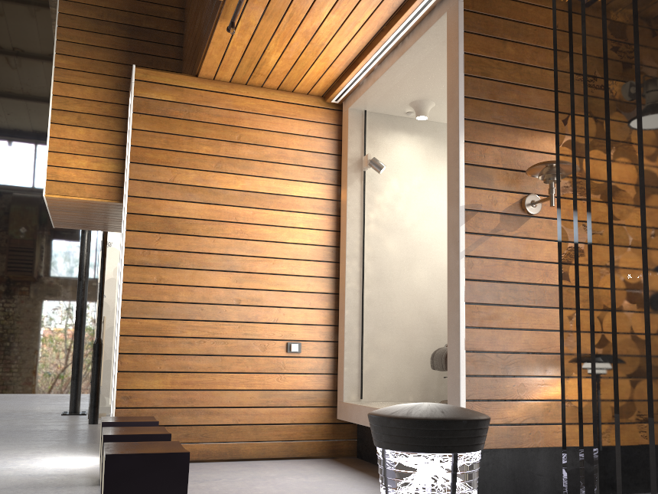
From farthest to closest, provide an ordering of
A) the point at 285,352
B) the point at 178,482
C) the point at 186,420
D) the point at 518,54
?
the point at 285,352
the point at 186,420
the point at 518,54
the point at 178,482

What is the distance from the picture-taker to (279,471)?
4804mm

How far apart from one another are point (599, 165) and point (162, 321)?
4.37 m

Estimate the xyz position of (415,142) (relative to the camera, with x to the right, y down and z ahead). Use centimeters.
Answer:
(75, -91, 596)

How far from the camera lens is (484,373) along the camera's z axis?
3.74m

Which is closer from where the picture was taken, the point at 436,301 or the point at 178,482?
the point at 178,482

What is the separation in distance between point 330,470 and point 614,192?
160 inches

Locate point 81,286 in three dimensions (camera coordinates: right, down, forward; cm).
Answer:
(-351, 56, 967)

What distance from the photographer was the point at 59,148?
6306mm

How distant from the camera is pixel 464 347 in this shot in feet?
12.2

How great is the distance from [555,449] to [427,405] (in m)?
2.94

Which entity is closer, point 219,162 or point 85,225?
point 219,162

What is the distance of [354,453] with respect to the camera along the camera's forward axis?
218 inches

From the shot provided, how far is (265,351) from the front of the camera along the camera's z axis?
543 centimetres

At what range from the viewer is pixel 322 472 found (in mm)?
4763

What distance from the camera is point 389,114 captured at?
5918mm

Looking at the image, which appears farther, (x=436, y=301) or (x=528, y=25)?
(x=436, y=301)

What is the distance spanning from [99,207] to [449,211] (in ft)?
12.9

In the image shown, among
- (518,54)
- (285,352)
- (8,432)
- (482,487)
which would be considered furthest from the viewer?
(8,432)

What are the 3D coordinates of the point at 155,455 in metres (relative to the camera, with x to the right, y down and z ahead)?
(-0.73, 0.87, 2.82)

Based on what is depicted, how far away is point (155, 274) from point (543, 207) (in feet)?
9.58

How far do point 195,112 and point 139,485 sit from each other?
347 centimetres

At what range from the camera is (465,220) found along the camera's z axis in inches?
151
